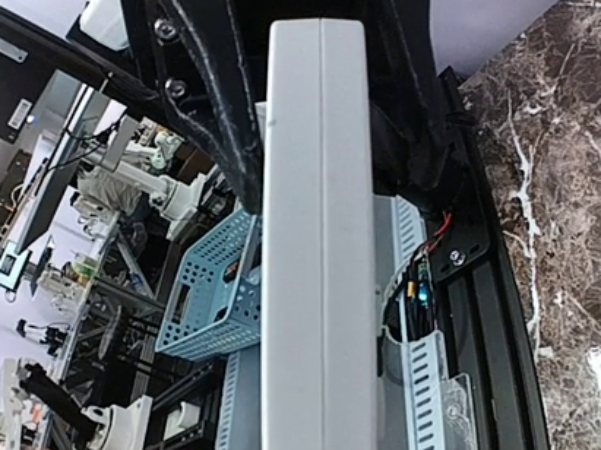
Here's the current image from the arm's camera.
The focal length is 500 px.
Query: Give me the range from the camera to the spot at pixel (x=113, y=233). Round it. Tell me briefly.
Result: In this image, the depth of the spot at pixel (x=113, y=233) is roughly 343 centimetres.
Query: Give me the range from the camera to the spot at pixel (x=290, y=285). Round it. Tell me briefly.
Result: In this image, the depth of the spot at pixel (x=290, y=285) is roughly 8 centimetres.
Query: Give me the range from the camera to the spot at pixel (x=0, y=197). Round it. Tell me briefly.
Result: In this image, the depth of the spot at pixel (x=0, y=197) is roughly 471 centimetres.
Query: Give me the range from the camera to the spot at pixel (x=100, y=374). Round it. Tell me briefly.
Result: In this image, the depth of the spot at pixel (x=100, y=374) is roughly 293 centimetres.
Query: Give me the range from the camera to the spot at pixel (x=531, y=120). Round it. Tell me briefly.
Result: In this image, the depth of the spot at pixel (x=531, y=120) is roughly 45 centimetres.
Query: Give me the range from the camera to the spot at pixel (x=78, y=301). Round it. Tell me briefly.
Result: In this image, the depth of the spot at pixel (x=78, y=301) is roughly 300 centimetres.
